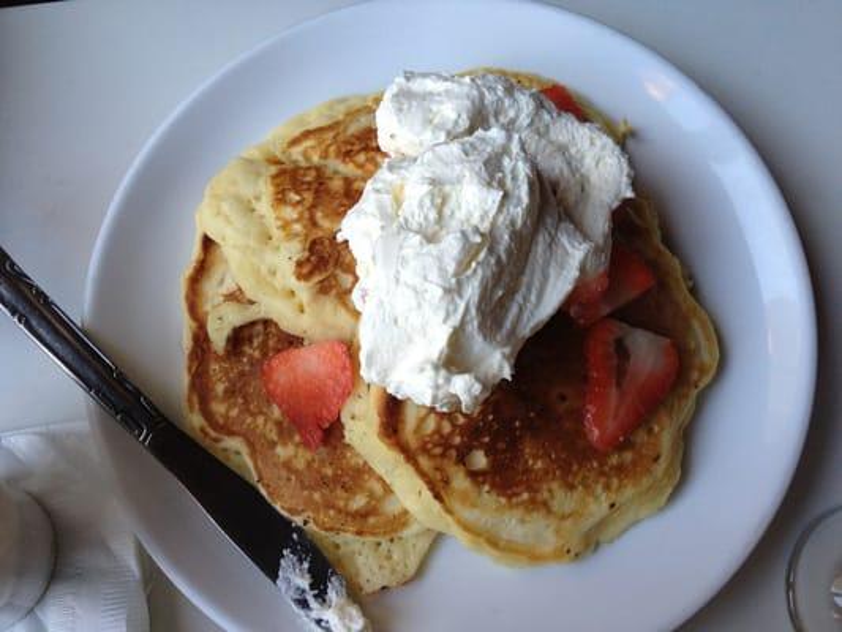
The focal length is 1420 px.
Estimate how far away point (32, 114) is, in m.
0.581
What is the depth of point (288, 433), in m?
0.513
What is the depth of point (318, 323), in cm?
49.9
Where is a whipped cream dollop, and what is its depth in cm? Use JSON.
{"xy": [474, 231], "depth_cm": 44.2}
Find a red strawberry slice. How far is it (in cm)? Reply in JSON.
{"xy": [624, 379], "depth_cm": 50.6}
